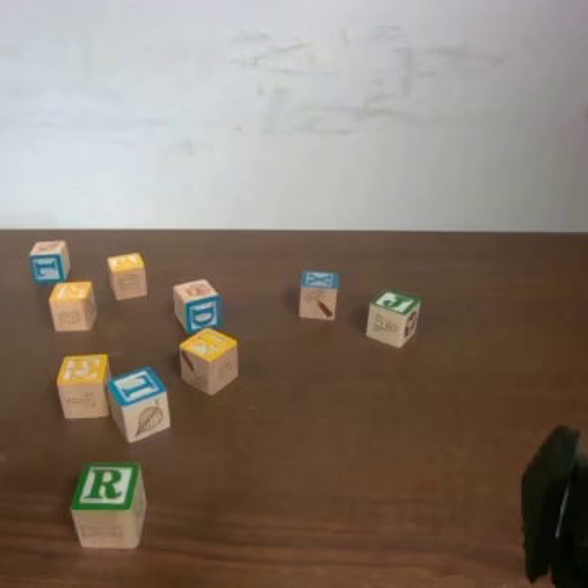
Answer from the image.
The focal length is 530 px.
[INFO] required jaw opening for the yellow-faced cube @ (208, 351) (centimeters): 4.1
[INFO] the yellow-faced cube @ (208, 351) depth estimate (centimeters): 36.8
